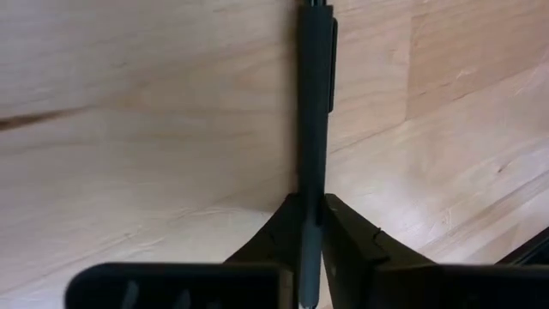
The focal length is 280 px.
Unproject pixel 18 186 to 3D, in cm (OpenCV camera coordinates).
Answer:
(-5.7, 0.6, 6.1)

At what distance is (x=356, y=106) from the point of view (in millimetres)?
94

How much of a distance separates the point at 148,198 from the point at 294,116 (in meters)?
0.047

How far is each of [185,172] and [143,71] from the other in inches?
1.08

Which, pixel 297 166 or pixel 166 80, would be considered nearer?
pixel 166 80

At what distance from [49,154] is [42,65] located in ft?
0.063

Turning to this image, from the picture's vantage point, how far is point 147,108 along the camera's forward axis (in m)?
0.064

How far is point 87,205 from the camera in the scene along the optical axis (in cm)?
6.8

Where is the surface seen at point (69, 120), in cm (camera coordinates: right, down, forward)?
(-4.5, -0.8, 5.9)

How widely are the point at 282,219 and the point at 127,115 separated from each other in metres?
0.047

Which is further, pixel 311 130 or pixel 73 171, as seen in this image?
pixel 311 130

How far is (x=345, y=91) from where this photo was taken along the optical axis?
90mm

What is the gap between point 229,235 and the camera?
9.0 centimetres

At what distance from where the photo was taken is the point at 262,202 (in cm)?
8.9

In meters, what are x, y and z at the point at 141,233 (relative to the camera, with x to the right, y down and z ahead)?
(-0.038, 0.021, 0.077)

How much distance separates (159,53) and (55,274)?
0.064 metres

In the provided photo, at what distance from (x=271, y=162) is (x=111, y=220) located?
4.6 cm

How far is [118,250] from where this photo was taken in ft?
0.252

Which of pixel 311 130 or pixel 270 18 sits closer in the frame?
pixel 270 18

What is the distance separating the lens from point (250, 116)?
0.248 feet

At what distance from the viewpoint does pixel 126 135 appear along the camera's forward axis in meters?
0.065
